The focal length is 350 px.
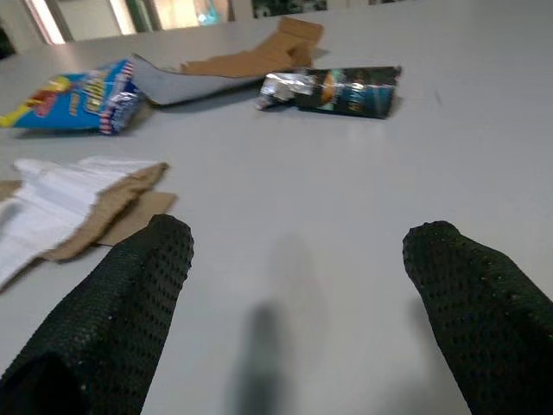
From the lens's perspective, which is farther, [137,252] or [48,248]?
[48,248]

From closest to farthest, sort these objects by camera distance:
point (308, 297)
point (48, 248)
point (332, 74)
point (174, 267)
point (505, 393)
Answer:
point (505, 393) < point (174, 267) < point (308, 297) < point (48, 248) < point (332, 74)

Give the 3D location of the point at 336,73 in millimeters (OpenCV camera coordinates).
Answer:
(54, -112, 297)

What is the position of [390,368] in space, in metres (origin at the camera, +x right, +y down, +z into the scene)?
(0.043, 0.061, 0.129)

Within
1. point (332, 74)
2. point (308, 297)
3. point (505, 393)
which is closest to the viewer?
point (505, 393)

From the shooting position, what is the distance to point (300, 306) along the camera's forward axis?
157 mm

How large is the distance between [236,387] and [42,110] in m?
0.34

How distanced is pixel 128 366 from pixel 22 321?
15.3cm

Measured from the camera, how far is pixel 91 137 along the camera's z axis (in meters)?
0.34

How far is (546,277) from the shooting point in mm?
147

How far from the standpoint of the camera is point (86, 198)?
0.24 meters

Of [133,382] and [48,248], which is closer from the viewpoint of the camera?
[133,382]

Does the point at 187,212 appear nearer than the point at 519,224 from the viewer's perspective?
No

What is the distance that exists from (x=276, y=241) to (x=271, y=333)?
0.05 meters

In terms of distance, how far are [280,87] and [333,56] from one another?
0.13m

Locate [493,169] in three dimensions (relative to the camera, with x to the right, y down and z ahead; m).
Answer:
(0.133, -0.022, 0.209)

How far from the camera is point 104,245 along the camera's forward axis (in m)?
0.21

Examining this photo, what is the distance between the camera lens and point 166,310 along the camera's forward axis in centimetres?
8.2

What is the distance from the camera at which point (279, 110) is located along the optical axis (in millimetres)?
325

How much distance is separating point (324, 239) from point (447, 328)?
0.11 metres

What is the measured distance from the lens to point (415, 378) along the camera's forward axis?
125mm

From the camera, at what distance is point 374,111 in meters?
0.28
